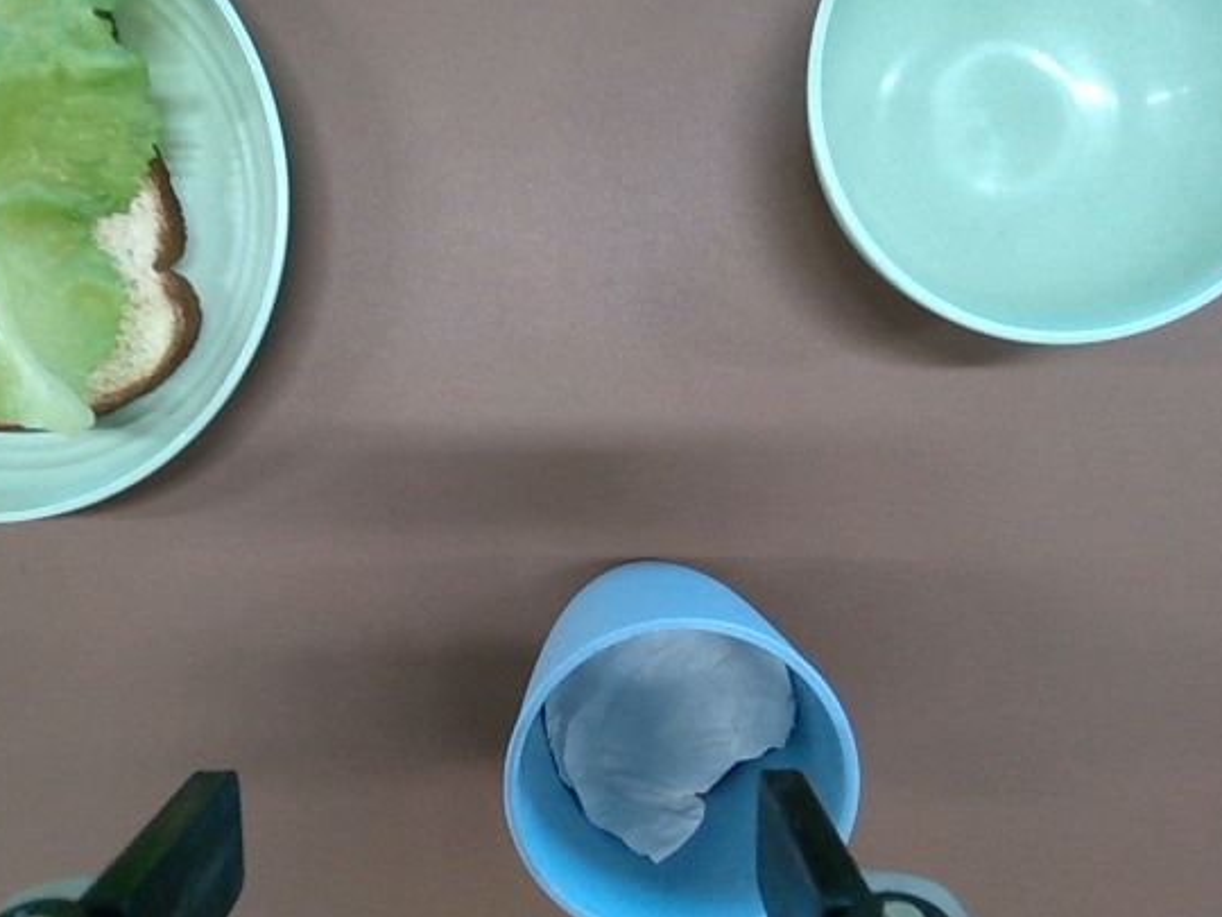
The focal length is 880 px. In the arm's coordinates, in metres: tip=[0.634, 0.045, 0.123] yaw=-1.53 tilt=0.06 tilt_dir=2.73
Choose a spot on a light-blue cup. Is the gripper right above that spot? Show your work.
Light-blue cup: at (689, 902)
Spot straight below the gripper: (514, 716)
Offset right in the picture ≈ 0.041 m
Offset up in the picture ≈ -0.056 m
Picture right, in the arm's axes = (cos(yaw), sin(yaw)) = (cos(-1.53), sin(-1.53)) = (0.041, -0.999)
Picture up, in the arm's axes = (-sin(yaw), cos(yaw)) = (0.999, 0.041)
Move = offset right * picture right + offset up * picture up = 0.041 * (0.041, -0.999) + (-0.056) * (0.999, 0.041) = (-0.054, -0.043) m
New position = tip + move = (0.634, 0.045) + (-0.054, -0.043) = (0.580, 0.002) m
Length of the move = sqrt((-0.054)^2 + (-0.043)^2) = 0.069 m
Lined up (within 0.02 m)? 0.069 >= 0.02, so no
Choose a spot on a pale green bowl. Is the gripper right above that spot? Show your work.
Pale green bowl: at (1039, 91)
Spot straight below the gripper: (514, 716)
Offset right in the picture ≈ 0.154 m
Offset up in the picture ≈ 0.152 m
Picture right, in the arm's axes = (cos(yaw), sin(yaw)) = (cos(-1.53), sin(-1.53)) = (0.041, -0.999)
Picture up, in the arm's axes = (-sin(yaw), cos(yaw)) = (0.999, 0.041)
Move = offset right * picture right + offset up * picture up = 0.154 * (0.041, -0.999) + 0.152 * (0.999, 0.041) = (0.158, -0.148) m
New position = tip + move = (0.634, 0.045) + (0.158, -0.148) = (0.792, -0.103) m
Length of the move = sqrt(0.158^2 + (-0.148)^2) = 0.216 m
Lined up (within 0.02 m)? 0.216 >= 0.02, so no
